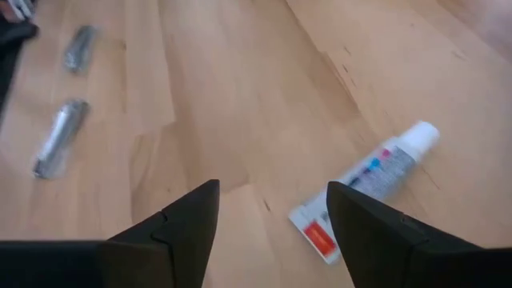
Is the toothpaste tube closer to the image's right edge than to its left edge?

yes

Measuring x from the photo's centre, increasing to the left, is the white cap at [420, 137]'s horizontal error negative or positive?

negative

If you stood in front of the camera looking at it, would the toothpaste tube be on your left?

yes

